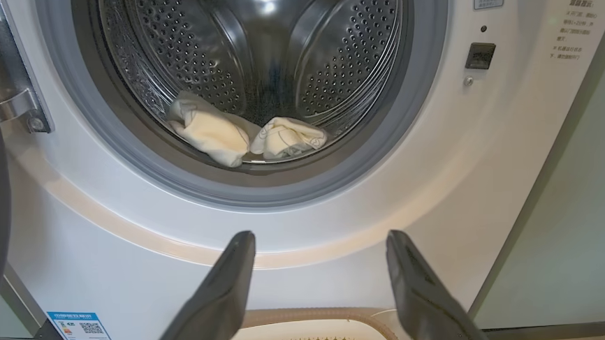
Input: Would the washer at <460, 27> be on the right or left hand side of a person looking over the camera's shoulder?
Output: right
Input: Which way does the washer at <460, 27> travel if it's shoved inward, toward the photo's middle, left or right?
Output: left
